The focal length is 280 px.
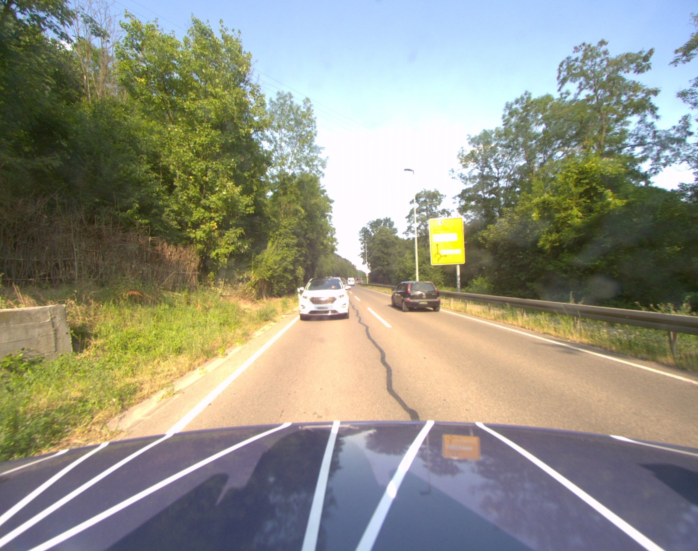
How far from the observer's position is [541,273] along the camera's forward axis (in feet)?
42.1

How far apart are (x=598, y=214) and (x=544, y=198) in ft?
6.19

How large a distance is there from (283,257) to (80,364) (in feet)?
50.3

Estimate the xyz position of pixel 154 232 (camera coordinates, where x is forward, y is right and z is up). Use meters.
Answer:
(9.68, -7.01, 1.52)

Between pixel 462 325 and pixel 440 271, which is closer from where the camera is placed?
pixel 462 325

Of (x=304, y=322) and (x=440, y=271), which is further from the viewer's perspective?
(x=440, y=271)

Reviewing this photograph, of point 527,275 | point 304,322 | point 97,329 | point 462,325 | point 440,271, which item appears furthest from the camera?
point 440,271

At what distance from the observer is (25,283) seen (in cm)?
534

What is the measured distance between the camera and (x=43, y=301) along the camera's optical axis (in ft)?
16.7

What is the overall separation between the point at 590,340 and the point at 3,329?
36.1 feet

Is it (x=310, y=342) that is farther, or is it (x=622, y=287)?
(x=622, y=287)

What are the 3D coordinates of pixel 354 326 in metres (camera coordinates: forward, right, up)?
(9.80, 0.15, -1.83)

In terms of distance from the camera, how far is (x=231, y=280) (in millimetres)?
17523

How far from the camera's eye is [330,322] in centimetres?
1073

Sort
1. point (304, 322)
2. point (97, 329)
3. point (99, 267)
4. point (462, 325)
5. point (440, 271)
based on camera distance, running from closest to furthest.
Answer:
point (97, 329)
point (99, 267)
point (462, 325)
point (304, 322)
point (440, 271)

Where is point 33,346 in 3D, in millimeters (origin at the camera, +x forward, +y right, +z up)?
(3994, -4848, -1092)

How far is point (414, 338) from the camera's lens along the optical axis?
770 cm

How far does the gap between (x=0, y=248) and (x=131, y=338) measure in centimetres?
275

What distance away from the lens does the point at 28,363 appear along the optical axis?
12.8ft

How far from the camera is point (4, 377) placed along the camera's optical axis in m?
3.57

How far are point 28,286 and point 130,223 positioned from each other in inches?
145

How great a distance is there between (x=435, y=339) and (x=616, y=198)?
7.81 metres

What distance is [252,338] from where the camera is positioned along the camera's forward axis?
817 centimetres
